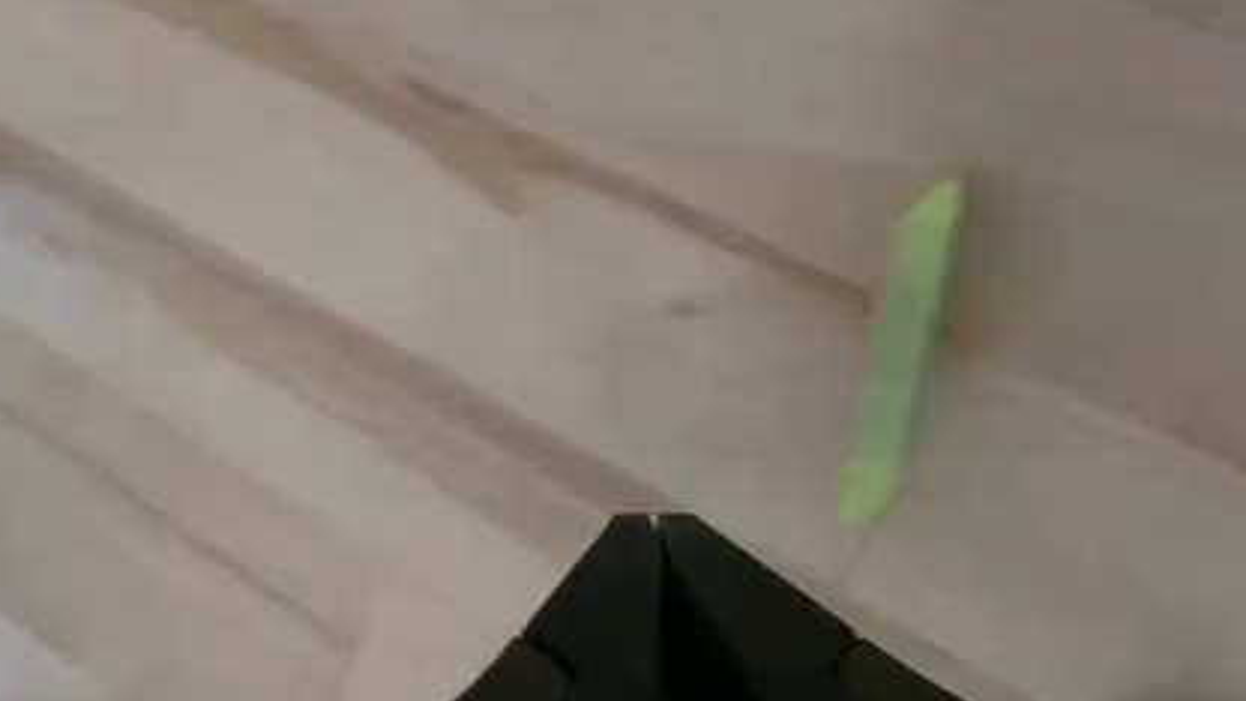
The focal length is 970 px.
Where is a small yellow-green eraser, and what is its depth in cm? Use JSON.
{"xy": [927, 229], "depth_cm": 13.3}
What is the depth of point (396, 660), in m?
0.21
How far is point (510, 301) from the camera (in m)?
0.17
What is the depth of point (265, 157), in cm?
18.0
